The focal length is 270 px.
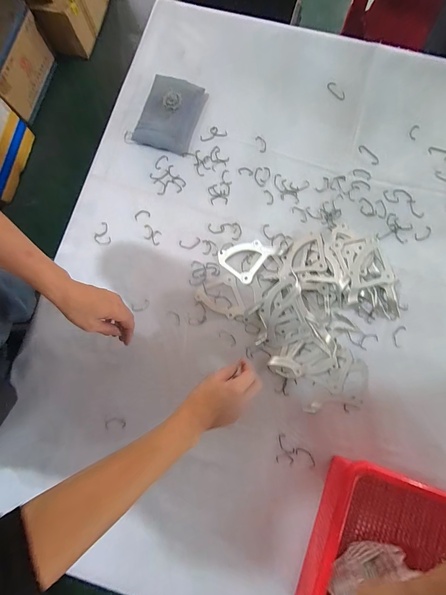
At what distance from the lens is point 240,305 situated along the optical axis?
1.742ft

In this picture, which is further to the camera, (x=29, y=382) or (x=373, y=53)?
(x=373, y=53)

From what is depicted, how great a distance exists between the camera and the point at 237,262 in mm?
548

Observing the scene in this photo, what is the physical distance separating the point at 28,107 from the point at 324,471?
1.77 metres

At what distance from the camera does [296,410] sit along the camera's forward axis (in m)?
0.50

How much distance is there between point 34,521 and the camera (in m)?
0.27

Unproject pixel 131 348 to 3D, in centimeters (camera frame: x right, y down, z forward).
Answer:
(-17.8, 10.0, 51.9)

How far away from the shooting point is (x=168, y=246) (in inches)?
21.93

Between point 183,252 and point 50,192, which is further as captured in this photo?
point 50,192

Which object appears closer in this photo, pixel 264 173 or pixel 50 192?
pixel 264 173

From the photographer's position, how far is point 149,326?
529 mm

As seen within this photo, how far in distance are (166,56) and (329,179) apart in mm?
474

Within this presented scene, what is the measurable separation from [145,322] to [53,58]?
5.071ft

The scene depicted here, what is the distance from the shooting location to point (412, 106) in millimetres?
591

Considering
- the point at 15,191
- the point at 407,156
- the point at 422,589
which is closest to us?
the point at 422,589

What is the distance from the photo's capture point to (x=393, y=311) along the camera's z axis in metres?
0.51

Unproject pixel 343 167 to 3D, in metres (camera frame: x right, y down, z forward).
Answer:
(0.259, -0.280, 0.577)

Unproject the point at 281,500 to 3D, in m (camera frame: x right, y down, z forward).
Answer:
(0.107, 0.368, 0.486)

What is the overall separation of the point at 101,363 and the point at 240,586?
460 mm

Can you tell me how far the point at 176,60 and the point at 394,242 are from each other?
641 millimetres

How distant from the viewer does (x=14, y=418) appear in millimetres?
502

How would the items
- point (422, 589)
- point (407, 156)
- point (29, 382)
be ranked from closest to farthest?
point (422, 589), point (29, 382), point (407, 156)

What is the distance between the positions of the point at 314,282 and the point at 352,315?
0.10m
